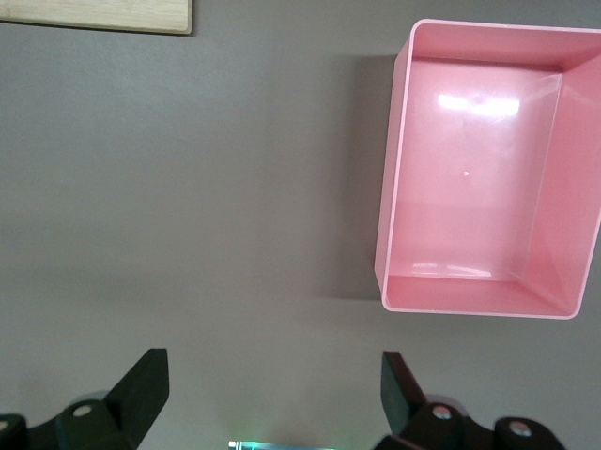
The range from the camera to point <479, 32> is 37.9 centimeters.
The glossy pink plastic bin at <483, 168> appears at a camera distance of 50.0 centimeters.
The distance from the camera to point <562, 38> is 38.7 centimeters.
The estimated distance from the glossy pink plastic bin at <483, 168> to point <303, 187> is 24.9 centimeters.
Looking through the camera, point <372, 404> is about 57.9 centimeters away.
